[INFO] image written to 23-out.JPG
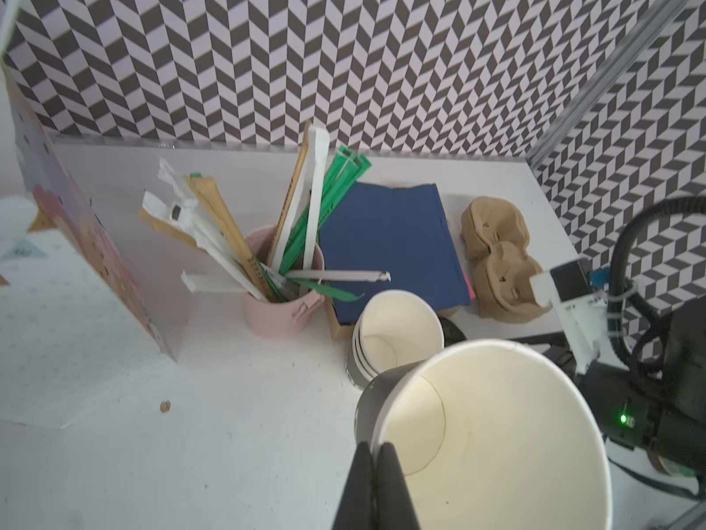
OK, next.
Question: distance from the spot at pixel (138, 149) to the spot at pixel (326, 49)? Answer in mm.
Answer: Roughly 321 millimeters.

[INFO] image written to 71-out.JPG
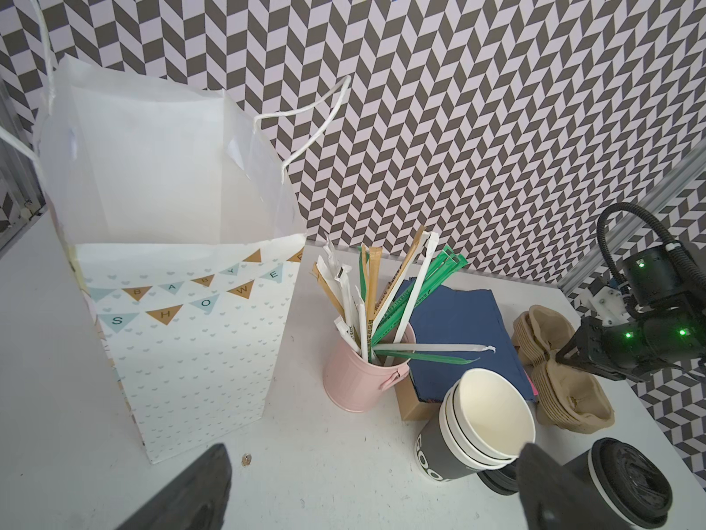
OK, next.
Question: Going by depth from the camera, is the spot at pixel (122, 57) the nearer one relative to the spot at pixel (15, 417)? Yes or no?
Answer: No.

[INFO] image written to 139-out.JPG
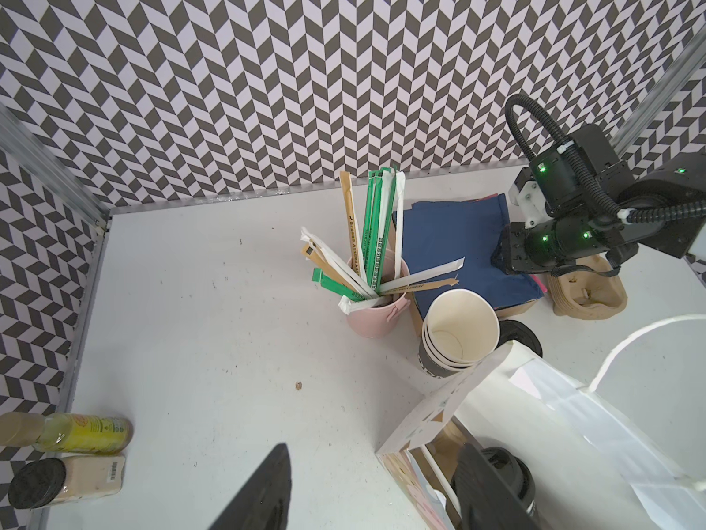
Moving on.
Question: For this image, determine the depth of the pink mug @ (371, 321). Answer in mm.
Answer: I'd say 435 millimeters.

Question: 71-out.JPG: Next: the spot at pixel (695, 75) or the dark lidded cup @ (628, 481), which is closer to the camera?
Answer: It looks like the dark lidded cup @ (628, 481) is nearer.

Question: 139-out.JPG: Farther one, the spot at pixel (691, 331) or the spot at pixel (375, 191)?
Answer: I'd go with the spot at pixel (691, 331).

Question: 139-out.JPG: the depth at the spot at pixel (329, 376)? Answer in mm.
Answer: I'd say 459 millimeters.

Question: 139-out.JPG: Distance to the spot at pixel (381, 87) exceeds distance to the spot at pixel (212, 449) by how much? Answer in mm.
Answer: The spot at pixel (381, 87) is farther by 128 millimeters.

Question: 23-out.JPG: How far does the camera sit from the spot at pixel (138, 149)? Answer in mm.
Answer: 477 millimeters from the camera.

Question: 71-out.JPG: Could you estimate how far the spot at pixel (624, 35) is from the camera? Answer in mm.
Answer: Somewhere near 475 millimeters.

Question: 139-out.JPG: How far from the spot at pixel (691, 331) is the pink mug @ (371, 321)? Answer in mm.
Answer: It's about 587 millimeters.

